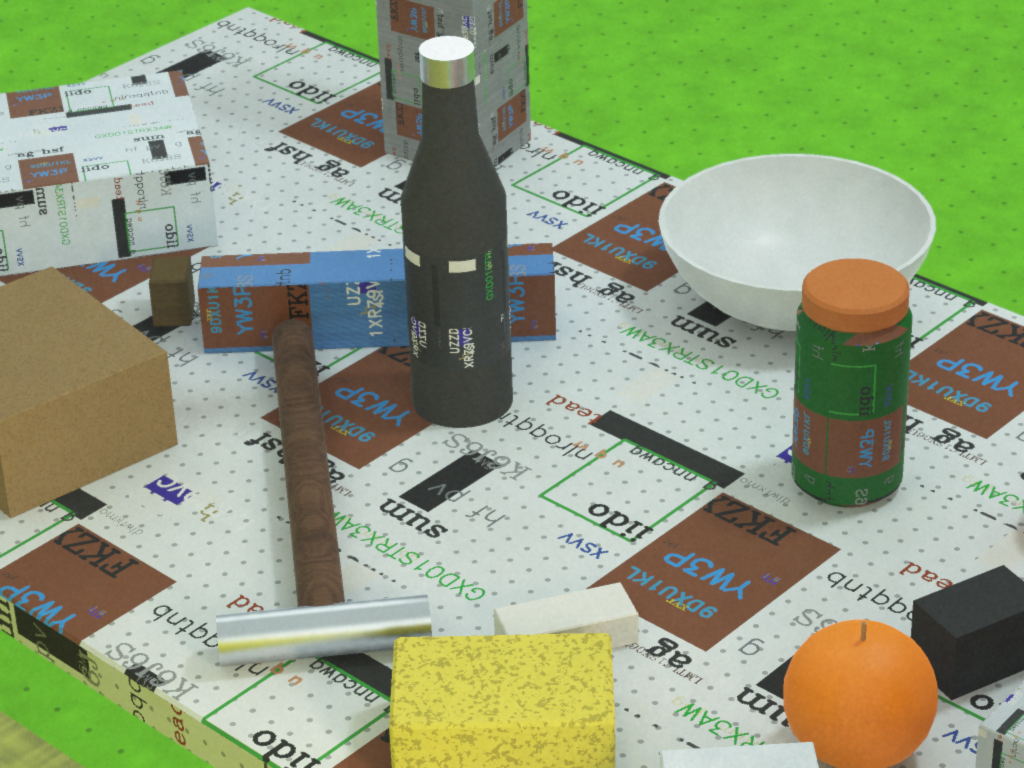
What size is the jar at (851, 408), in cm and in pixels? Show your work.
Actual size ~ 13.9 cm
Edge pixels: (848, 506), (856, 258)
Size in pixels = sqrt((856 - 848)**2 + (506 - 258)**2) = 248 px
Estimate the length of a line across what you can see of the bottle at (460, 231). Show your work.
Actual size ~ 5.9 cm
Edge pixels: (402, 234), (506, 229)
Size in pixels = sqrt((506 - 402)**2 + (234 - 229)**2) = 104 px
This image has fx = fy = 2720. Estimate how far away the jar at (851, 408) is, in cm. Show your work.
Depth = focal length * actual size / size in pixels = 2720 * 13.9 / 248 = 152.5 cm
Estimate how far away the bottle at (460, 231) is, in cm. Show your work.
Depth = focal length * actual size / size in pixels = 2720 * 5.9 / 104 = 154.3 cm
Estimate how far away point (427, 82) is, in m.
1.489
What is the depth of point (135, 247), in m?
1.762
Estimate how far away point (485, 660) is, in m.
1.345
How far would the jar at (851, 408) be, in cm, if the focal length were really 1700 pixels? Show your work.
Depth = focal length * actual size / size in pixels = 1700 * 13.9 / 248 = 95.3 cm
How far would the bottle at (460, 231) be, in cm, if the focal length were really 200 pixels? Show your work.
Depth = focal length * actual size / size in pixels = 200 * 5.9 / 104 = 11.3 cm
